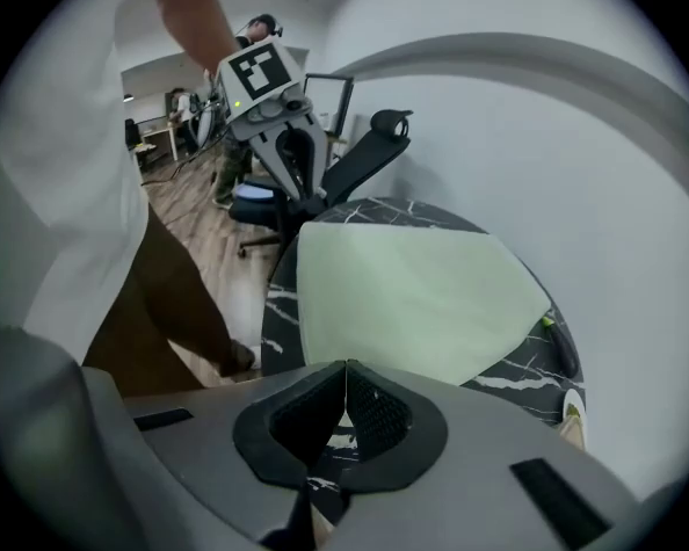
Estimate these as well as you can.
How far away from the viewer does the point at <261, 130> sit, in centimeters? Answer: The point at <261, 130> sits about 15.7 centimeters away.
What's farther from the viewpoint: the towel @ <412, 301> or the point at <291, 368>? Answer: That's the towel @ <412, 301>.
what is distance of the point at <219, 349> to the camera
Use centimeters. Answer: About 46.1 centimeters from the camera.
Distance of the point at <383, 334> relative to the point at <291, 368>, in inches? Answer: About 4.0 inches, straight-line.
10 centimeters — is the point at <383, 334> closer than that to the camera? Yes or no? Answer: No.
